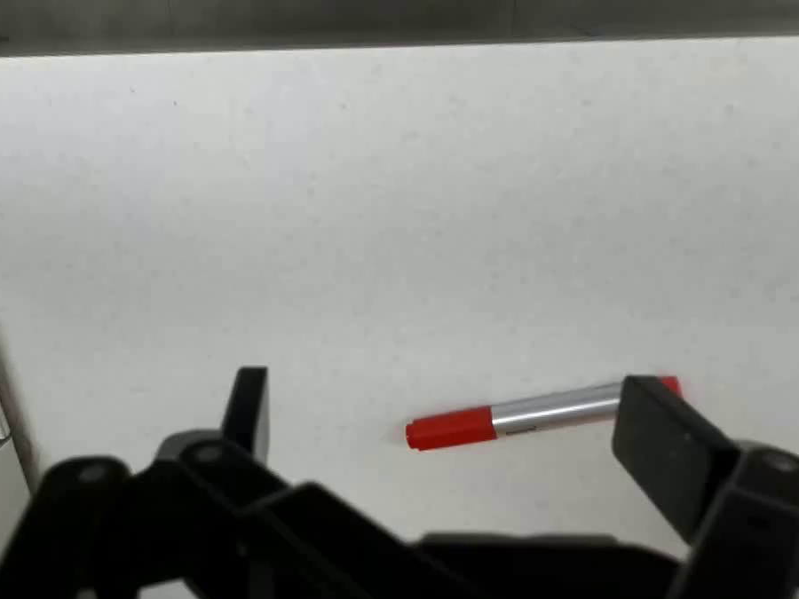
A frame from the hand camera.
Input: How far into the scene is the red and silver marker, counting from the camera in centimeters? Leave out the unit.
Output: 33.3
